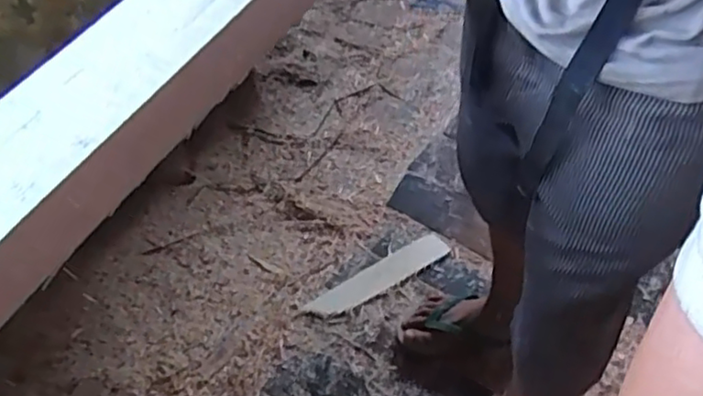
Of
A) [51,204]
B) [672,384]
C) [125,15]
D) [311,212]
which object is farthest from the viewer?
[311,212]

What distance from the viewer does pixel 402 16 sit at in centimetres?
180.7

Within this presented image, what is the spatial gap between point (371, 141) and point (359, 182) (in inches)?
5.25

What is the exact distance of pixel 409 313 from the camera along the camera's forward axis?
125.7 centimetres

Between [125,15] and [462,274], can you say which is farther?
[462,274]

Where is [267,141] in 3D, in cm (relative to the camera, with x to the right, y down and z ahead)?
(-20.3, -13.5, 155.5)

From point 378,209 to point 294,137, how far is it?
0.30m

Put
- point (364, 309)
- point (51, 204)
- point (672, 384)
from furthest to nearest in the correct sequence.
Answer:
1. point (364, 309)
2. point (51, 204)
3. point (672, 384)

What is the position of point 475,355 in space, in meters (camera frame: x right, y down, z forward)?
(0.231, 0.293, 1.203)

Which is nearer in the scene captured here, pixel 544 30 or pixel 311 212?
pixel 544 30

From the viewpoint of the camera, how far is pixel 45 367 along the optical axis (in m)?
1.20

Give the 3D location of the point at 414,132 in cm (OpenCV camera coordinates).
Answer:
(15.3, -15.9, 156.4)

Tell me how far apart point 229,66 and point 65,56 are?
0.12 meters

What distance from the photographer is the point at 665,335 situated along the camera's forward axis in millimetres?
194

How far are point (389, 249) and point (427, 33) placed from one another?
2.320 ft

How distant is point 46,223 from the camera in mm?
423

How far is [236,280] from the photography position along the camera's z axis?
1337 millimetres

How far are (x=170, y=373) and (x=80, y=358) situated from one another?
0.584 feet

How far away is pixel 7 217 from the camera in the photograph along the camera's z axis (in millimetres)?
408

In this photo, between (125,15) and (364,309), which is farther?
(364,309)

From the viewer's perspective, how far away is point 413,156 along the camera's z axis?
1.52m

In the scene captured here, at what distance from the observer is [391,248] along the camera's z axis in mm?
1366

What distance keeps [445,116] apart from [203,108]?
1.12 m
